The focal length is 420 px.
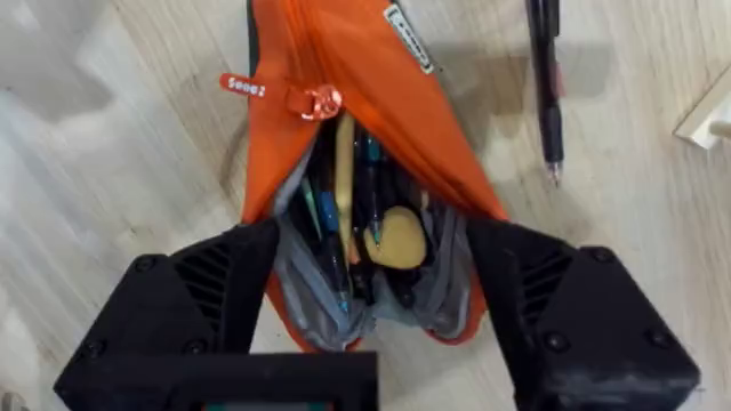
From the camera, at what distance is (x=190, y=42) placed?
0.827 ft

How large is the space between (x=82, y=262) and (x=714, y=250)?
444 mm

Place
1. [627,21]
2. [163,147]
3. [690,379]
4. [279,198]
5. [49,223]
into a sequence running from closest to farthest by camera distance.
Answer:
[690,379]
[279,198]
[627,21]
[163,147]
[49,223]

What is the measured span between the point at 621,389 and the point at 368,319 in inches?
7.21

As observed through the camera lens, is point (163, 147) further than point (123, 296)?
Yes

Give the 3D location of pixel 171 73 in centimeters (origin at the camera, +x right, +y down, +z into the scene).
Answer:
(-12.3, -7.8, 25.8)

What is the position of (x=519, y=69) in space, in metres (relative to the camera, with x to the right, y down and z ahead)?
(0.089, -0.078, 0.250)

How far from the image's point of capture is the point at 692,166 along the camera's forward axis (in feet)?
0.870

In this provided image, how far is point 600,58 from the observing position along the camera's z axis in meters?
0.247

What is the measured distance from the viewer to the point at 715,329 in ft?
0.993

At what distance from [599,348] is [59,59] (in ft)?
1.045

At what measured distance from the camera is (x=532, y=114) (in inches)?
10.18

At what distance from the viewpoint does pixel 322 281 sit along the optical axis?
0.242 meters

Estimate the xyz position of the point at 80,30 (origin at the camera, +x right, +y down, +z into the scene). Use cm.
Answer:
(-17.5, -10.2, 25.2)

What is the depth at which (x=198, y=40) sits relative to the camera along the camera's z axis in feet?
0.825

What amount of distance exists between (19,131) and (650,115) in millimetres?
402

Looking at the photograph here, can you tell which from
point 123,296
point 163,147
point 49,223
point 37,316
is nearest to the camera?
point 123,296

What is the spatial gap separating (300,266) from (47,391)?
11.02 inches

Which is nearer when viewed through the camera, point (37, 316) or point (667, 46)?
point (667, 46)

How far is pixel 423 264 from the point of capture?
269mm

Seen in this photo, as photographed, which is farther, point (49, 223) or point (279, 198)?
point (49, 223)

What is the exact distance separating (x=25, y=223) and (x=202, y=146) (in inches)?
5.75

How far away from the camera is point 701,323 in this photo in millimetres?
302
